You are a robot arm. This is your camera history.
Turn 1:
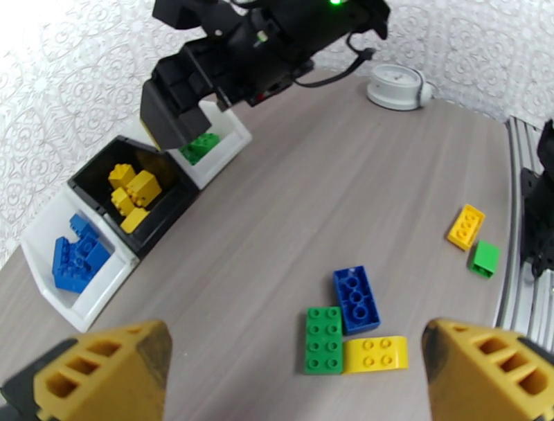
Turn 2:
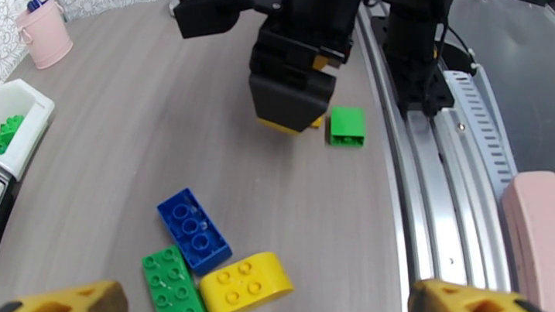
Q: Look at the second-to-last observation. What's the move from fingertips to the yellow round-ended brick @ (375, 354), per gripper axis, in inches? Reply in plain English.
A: Head 2.8 in right, 5.3 in down and 2.9 in forward.
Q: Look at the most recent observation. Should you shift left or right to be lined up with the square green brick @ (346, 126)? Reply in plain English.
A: My answer: right.
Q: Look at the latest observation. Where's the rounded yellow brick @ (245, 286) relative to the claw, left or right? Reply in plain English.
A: Going by the photo, left.
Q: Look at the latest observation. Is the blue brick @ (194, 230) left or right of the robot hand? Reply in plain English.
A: Hmm, left.
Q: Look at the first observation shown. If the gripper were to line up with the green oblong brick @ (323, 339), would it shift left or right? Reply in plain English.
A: Looks like right.
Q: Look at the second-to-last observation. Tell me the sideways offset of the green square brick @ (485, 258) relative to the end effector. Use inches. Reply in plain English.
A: It's 8.7 in right.
